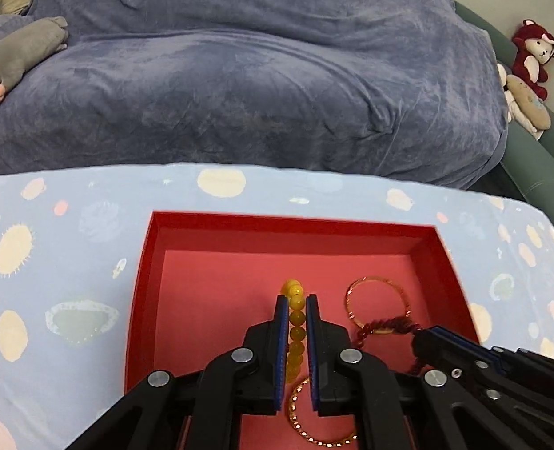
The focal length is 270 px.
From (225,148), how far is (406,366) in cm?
65.4

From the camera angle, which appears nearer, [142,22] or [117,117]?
[117,117]

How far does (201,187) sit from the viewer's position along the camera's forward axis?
0.883 feet

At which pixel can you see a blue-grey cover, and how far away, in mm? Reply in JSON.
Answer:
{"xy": [229, 76], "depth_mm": 589}

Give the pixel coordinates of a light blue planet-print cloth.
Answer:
(52,263)

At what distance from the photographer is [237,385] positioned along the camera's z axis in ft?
0.23

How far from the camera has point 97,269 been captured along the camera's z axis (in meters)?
0.19

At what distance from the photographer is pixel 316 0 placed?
0.75 m

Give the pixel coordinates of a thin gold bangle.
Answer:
[378, 300]

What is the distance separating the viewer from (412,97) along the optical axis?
70.1 cm

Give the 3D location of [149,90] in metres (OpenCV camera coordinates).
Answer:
(-0.312, -0.322, 0.549)

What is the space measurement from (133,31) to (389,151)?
1.03m

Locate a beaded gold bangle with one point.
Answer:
(318, 425)

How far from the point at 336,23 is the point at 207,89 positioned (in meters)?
0.61

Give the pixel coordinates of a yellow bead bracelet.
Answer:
(295,334)

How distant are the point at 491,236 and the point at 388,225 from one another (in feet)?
0.78

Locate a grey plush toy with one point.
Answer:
(16, 58)

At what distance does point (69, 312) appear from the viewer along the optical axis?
166 millimetres

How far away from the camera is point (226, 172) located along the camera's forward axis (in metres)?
0.29

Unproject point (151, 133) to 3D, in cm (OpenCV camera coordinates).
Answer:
(-32.0, -23.2, 61.3)

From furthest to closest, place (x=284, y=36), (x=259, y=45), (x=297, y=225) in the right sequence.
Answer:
(x=284, y=36) > (x=259, y=45) > (x=297, y=225)

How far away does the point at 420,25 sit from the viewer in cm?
81.7
